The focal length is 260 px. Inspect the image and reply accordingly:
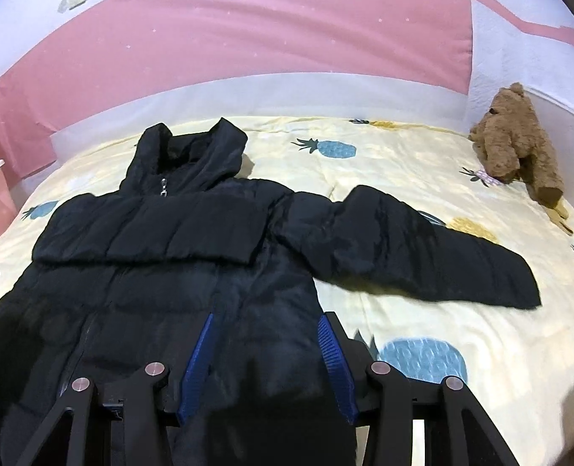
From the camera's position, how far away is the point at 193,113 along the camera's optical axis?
2.561ft

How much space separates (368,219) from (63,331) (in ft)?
1.25

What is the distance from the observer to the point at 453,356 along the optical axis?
8.46 inches

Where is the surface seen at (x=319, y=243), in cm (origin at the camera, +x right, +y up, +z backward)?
(3.7, -1.1, -29.1)

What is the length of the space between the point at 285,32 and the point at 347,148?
1.419 feet

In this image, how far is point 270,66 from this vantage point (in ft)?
2.32

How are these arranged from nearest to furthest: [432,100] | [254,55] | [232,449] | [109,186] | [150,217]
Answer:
[232,449] < [150,217] < [109,186] < [254,55] < [432,100]

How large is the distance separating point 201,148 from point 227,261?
1.253 ft

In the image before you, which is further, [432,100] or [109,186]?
[432,100]

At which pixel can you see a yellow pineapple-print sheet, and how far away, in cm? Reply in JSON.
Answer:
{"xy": [458, 363], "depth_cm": 20.7}

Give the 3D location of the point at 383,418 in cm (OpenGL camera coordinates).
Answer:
(2.6, -4.6, -5.1)

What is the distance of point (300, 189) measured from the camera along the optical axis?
0.49 meters

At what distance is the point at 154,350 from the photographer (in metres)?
0.19

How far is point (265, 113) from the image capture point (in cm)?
80.4

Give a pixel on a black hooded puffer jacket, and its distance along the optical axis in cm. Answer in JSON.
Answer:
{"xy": [166, 240], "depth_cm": 29.6}

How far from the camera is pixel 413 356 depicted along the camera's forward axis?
222 millimetres

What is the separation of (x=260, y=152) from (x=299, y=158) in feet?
0.34

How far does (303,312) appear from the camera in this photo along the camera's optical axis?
0.23 metres

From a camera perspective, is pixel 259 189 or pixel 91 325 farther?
pixel 259 189

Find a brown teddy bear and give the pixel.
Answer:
(521, 160)
